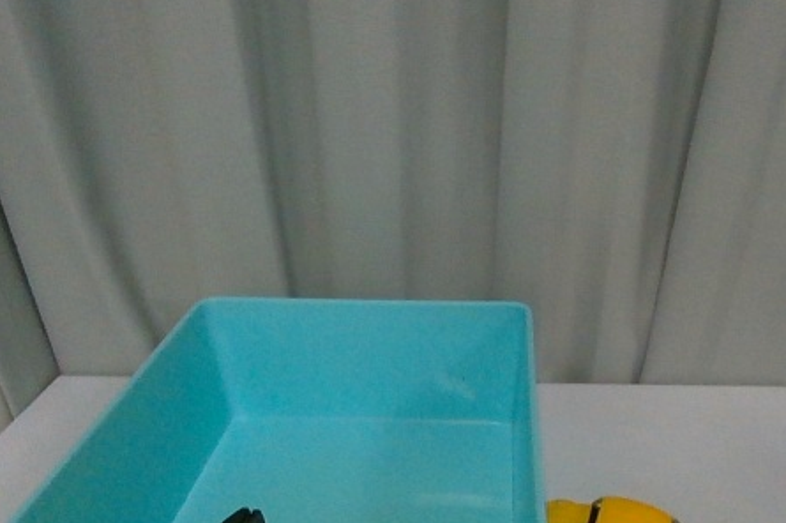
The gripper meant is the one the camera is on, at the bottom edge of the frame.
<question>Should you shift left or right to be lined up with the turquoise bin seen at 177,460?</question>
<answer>left</answer>
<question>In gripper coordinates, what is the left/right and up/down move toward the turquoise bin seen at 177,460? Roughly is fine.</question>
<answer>left 204 millimeters, then down 214 millimeters</answer>
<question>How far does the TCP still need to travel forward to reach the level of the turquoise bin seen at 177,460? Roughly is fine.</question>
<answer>about 290 millimeters</answer>
